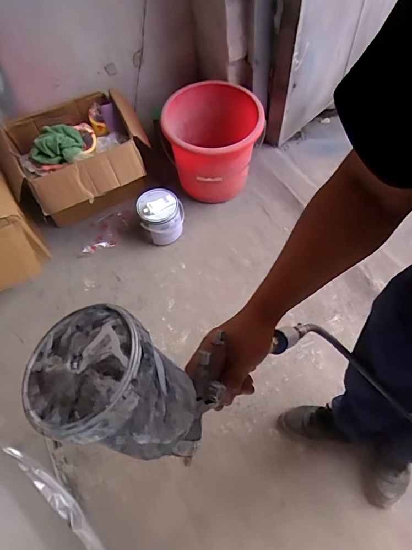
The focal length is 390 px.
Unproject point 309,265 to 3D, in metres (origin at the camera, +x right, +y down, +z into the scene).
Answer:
(0.129, -0.012, 0.483)

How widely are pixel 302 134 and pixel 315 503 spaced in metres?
1.672

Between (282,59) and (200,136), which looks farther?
(200,136)

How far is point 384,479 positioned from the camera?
3.522 ft

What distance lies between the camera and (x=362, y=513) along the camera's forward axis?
1078 millimetres

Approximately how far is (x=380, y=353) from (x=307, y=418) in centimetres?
52.2

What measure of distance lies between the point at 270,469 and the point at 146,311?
681 mm

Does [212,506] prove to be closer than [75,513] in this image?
No

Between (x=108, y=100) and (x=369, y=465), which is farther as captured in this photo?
(x=108, y=100)

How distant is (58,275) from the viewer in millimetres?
1534

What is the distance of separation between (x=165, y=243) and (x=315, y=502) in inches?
40.53

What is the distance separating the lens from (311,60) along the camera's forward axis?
155.0 cm

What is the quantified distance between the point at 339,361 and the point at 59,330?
1.158 meters

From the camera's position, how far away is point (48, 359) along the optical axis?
0.943ft

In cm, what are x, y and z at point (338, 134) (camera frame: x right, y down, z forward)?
(70.2, -74.6, 205.4)

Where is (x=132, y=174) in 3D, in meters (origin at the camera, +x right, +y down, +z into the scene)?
(-0.271, -0.371, 1.432)

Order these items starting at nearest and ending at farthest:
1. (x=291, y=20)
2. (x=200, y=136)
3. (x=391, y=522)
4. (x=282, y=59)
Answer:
(x=391, y=522)
(x=291, y=20)
(x=282, y=59)
(x=200, y=136)

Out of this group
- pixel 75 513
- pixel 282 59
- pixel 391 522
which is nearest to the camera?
pixel 75 513

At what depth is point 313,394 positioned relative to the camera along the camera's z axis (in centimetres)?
124.3

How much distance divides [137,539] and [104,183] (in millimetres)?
1116

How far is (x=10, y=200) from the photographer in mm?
1360

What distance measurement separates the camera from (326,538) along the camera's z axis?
1061mm

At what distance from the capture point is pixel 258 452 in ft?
3.769
